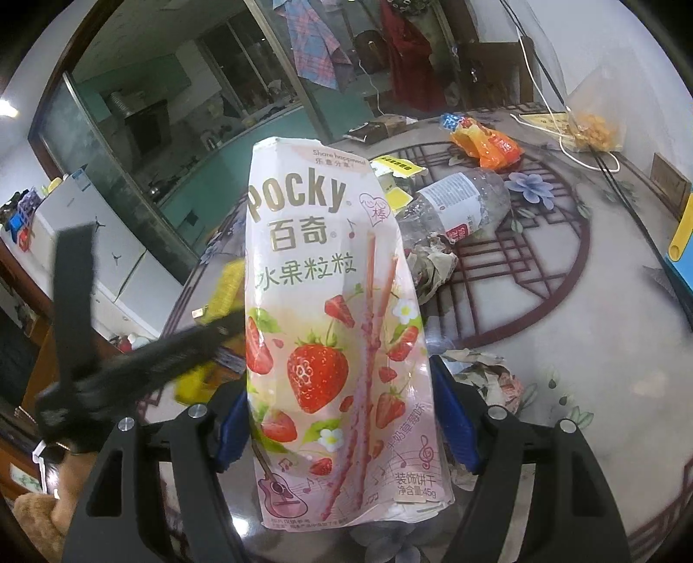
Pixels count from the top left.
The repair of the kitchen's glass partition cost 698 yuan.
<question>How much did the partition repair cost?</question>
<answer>698 yuan</answer>
<question>Let me know the depth of the orange snack bag at (485, 147). No need to be exact.</question>
<answer>~0.30 m</answer>
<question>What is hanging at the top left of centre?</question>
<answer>It is a plaid cloth in blue and pink.</answer>
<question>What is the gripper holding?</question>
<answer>a pink Pocky package</answer>
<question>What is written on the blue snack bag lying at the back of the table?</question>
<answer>The snack bag at the back of the table is mostly orange, not blue, and its writing isn't clear.</answer>
<question>Tell me the distance between the plastic bottle at (459, 204) and the orange snack bag at (485, 147). No need to be exact.</question>
<answer>~0.17 m</answer>
